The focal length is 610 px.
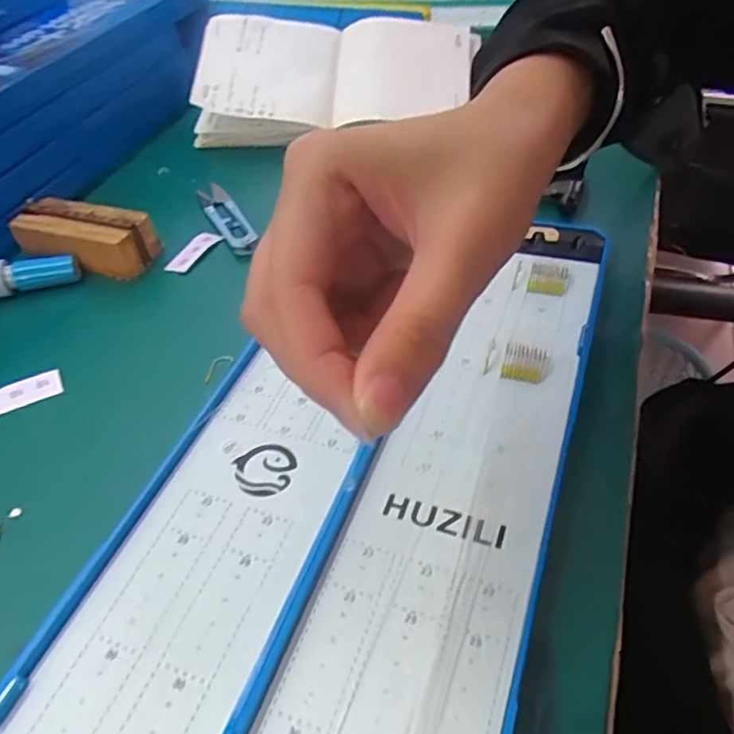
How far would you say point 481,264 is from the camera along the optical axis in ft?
0.54

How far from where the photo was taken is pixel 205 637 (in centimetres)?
23.6

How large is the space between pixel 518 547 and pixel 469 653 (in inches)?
1.90

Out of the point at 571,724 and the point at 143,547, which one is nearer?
the point at 571,724

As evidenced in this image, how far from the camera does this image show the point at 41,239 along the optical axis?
16.26 inches

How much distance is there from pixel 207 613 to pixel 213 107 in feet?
1.37

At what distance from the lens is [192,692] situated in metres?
0.22

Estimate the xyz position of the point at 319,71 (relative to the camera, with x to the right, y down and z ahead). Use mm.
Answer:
(-42, -261, 541)

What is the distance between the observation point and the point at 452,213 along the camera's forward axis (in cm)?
16.3

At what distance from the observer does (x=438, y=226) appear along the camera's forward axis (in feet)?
0.53

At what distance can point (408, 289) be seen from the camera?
0.16 meters

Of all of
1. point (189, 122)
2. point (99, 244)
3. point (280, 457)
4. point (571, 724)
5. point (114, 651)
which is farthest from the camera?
point (189, 122)

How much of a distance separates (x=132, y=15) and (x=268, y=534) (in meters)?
0.47

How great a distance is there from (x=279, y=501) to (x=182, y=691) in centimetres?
8.4

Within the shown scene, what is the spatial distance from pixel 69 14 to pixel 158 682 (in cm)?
54.1

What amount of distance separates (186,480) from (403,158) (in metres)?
0.19

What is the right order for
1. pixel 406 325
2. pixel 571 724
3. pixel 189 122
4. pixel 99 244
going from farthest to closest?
pixel 189 122 → pixel 99 244 → pixel 571 724 → pixel 406 325

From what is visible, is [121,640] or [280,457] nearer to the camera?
[121,640]

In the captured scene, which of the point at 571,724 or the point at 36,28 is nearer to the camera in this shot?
the point at 571,724

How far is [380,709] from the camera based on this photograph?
21.3 centimetres

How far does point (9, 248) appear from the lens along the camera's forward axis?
45.0 cm

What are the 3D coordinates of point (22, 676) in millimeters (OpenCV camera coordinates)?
(-128, 115, 226)

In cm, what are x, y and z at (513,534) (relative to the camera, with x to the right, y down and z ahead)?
(6.1, 7.0, 25.4)
